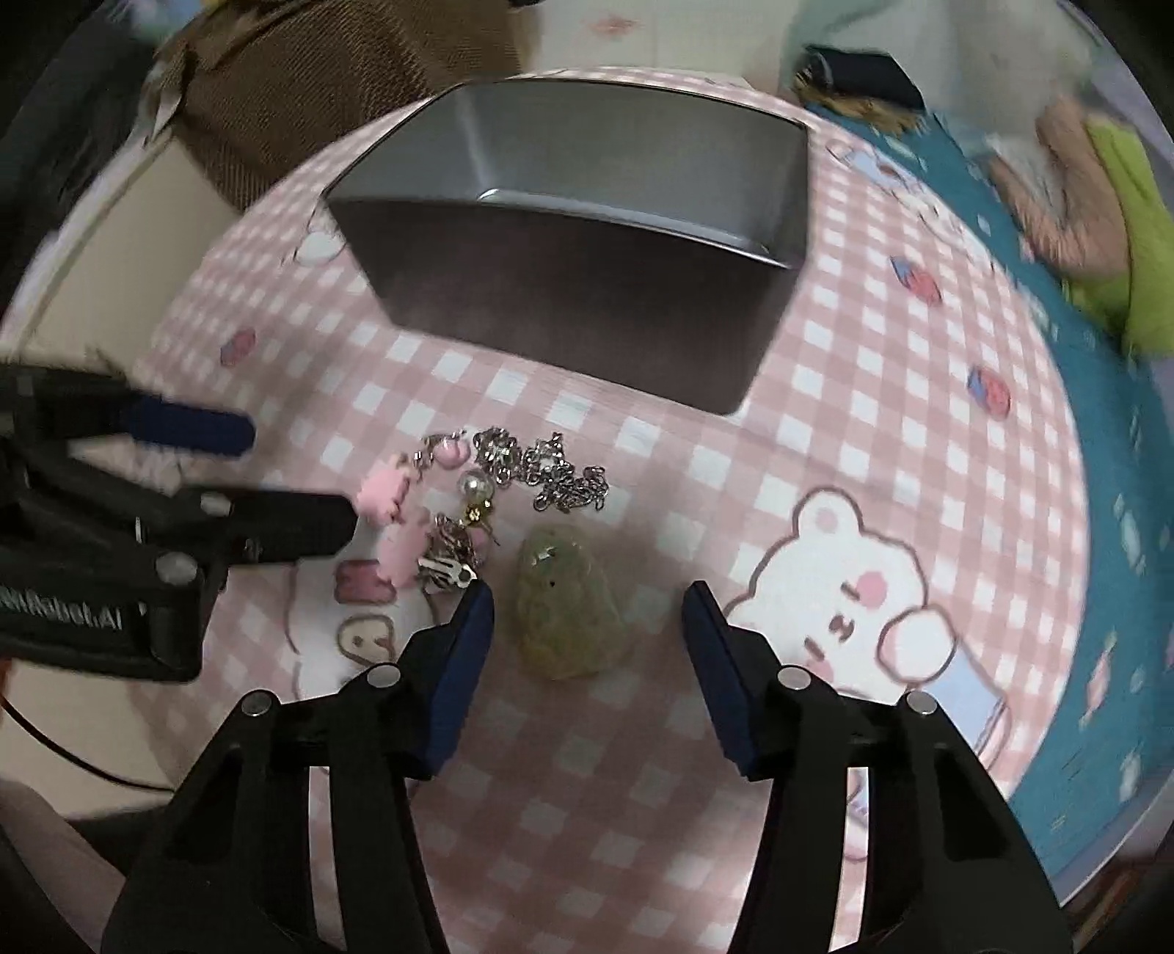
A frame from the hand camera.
I'd like to know the width of the fuzzy green charm.
roughly 3 cm
Please tell me the depth of the fuzzy green charm as seen from the camera.
12 cm or so.
